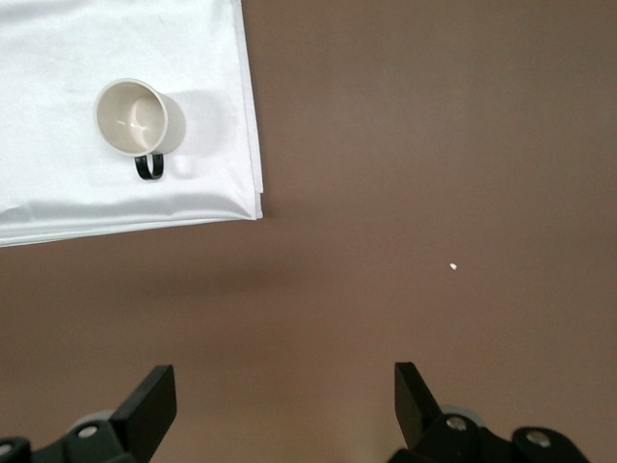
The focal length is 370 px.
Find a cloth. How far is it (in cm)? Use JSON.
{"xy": [67, 187], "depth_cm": 56.4}
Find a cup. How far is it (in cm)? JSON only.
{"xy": [140, 121], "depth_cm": 55.1}
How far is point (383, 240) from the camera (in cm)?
57.9
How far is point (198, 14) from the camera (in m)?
0.520
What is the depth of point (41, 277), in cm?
59.5
